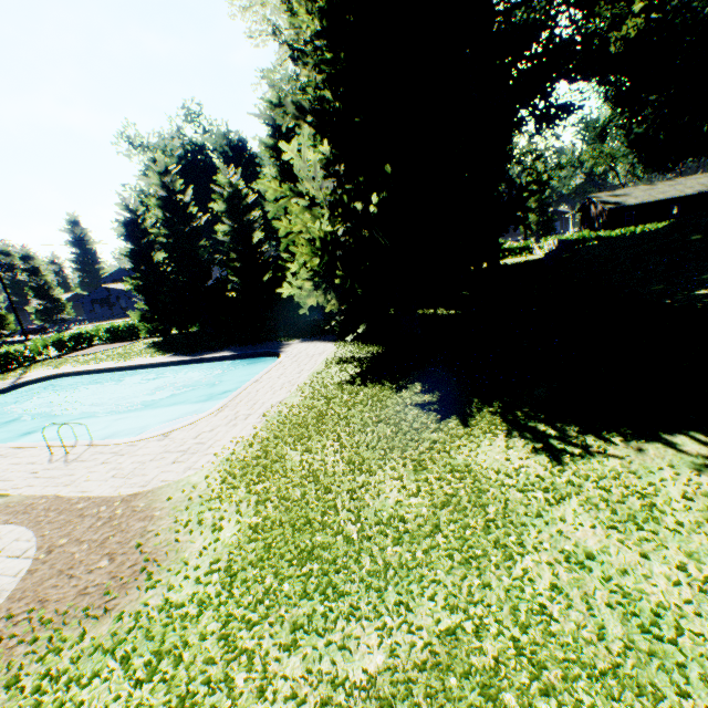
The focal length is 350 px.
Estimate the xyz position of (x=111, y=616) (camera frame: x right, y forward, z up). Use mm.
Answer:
(-3617, 5273, -3914)

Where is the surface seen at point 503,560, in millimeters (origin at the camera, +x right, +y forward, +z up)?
(2140, 5055, -2946)

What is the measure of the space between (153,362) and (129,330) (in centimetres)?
1617

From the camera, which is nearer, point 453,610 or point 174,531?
point 453,610

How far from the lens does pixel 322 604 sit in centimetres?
491

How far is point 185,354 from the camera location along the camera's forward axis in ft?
77.0

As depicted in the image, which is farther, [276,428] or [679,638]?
[276,428]

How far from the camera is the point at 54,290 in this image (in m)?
67.4

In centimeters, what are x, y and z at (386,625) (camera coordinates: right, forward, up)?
(41, 441, -338)

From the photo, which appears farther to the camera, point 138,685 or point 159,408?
point 159,408

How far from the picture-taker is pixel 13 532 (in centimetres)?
774

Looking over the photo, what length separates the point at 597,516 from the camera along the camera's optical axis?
5.50 meters

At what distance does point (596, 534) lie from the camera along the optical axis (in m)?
5.24

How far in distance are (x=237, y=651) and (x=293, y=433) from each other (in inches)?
224

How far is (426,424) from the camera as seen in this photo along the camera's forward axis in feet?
30.0

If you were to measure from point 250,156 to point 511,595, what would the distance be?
51734 mm

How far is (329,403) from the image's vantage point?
11.5m

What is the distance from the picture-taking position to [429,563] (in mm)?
5176

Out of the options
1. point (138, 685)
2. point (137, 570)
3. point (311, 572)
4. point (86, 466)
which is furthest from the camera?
point (86, 466)

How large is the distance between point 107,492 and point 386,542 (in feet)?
23.5

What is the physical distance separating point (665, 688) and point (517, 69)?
39.3 m

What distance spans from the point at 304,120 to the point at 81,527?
49.0 ft

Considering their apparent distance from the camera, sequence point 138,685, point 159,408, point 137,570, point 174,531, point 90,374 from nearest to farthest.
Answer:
1. point 138,685
2. point 137,570
3. point 174,531
4. point 159,408
5. point 90,374
